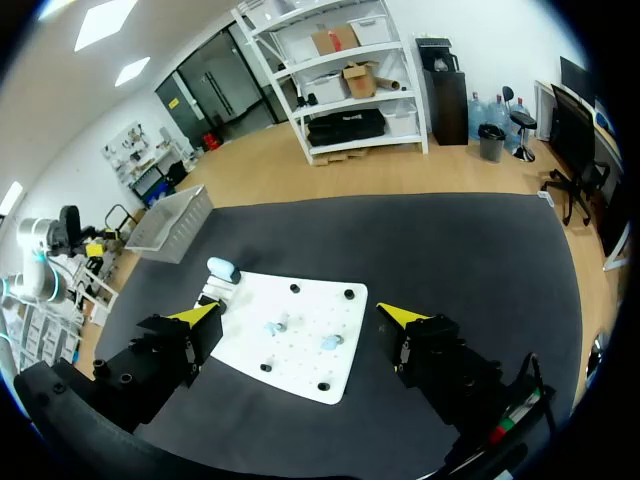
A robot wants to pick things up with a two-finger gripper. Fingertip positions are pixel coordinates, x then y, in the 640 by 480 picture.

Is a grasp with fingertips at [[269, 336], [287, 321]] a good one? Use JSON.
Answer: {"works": true}

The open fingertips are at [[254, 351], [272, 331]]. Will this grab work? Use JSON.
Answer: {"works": false, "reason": "finger_hits_object"}

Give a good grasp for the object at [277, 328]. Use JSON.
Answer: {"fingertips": [[270, 342], [287, 319]]}

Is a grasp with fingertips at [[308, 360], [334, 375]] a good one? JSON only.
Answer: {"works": false, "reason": "misses"}

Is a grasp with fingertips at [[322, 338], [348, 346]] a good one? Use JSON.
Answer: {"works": true}

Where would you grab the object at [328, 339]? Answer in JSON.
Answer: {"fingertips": [[322, 337], [349, 350]]}

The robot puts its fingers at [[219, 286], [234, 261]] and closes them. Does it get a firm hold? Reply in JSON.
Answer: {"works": true}

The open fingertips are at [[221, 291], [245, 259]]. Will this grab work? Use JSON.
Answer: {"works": true}

